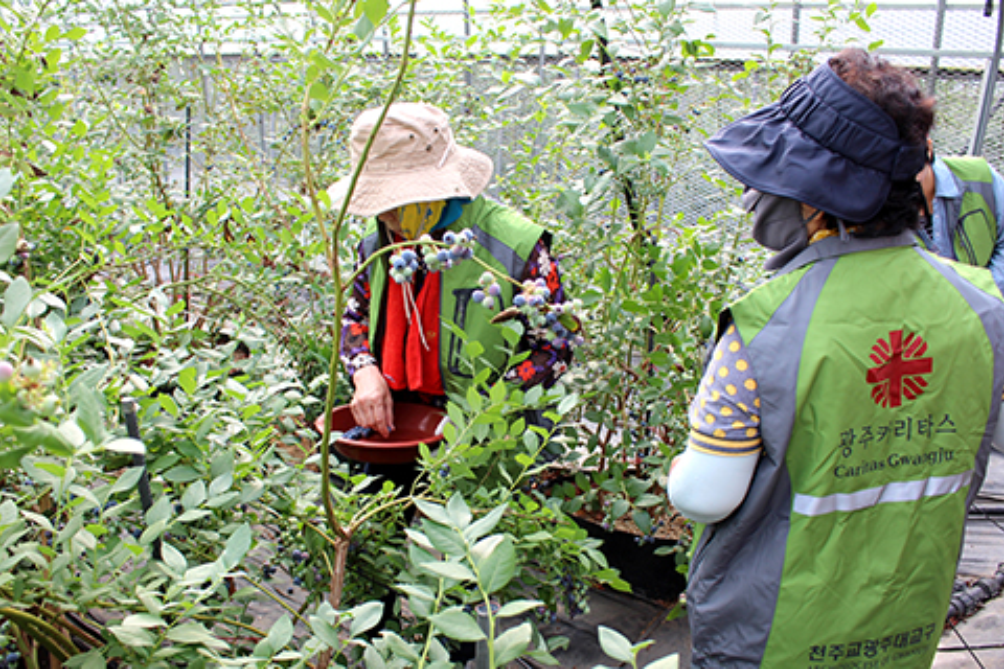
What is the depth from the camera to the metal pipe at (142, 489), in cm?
92.8
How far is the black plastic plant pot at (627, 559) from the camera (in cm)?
233.8
